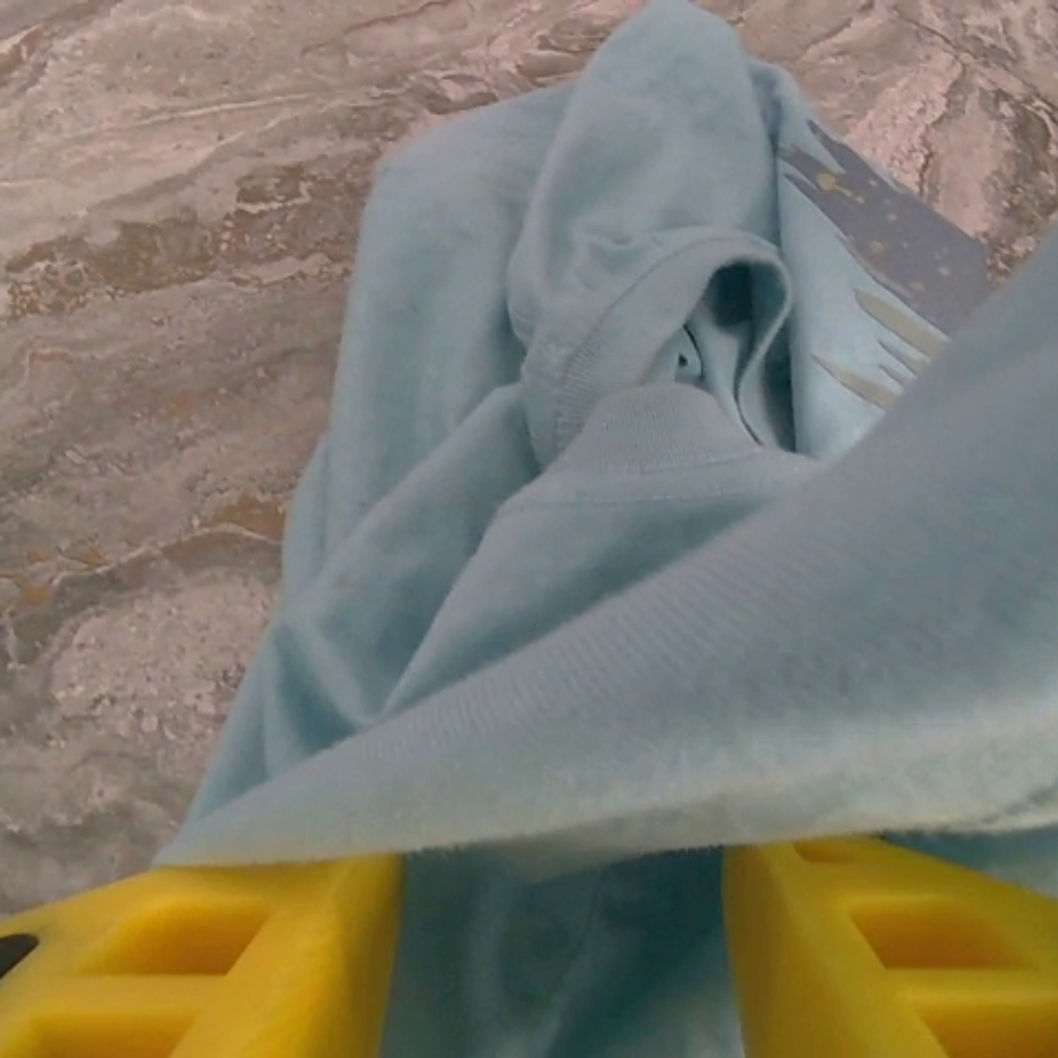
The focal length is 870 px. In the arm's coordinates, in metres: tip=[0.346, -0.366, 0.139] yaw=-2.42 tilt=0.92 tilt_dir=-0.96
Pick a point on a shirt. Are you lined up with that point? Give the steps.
Shirt: at (781, 664)
Spot straight below the gripper: (560, 855)
Gap right in the picture ≈ 0.011 m
Gap up in the picture ≈ 0.010 m
Picture right, in the arm's axes = (cos(yaw), sin(yaw)) = (cos(-2.42), sin(-2.42)) = (-0.751, -0.661)
Picture up, in the arm's axes = (-sin(yaw), cos(yaw)) = (0.661, -0.751)
Move = gap right × picture right + gap up × picture up = 0.011 × (-0.751, -0.661) + 0.010 × (0.661, -0.751) = (-0.002, -0.015) m
New position = tip + move = (0.346, -0.366) + (-0.002, -0.015) = (0.344, -0.381) m
Distance to move = √((-0.002)² + (-0.015)²) = 0.015 m
Lined up (within 0.02 m)? 0.015 < 0.02, so yes
